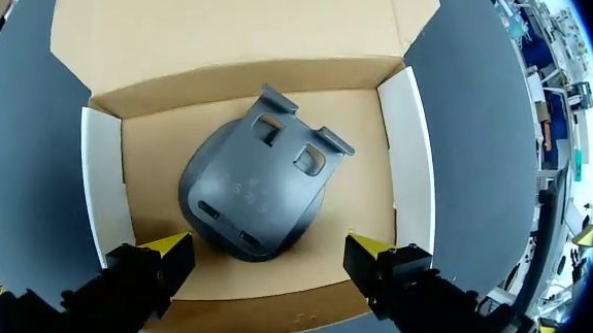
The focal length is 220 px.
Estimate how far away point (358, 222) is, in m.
0.13
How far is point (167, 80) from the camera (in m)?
0.10
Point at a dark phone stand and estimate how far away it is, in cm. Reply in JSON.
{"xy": [257, 188], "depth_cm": 10.9}
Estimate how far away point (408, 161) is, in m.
0.11
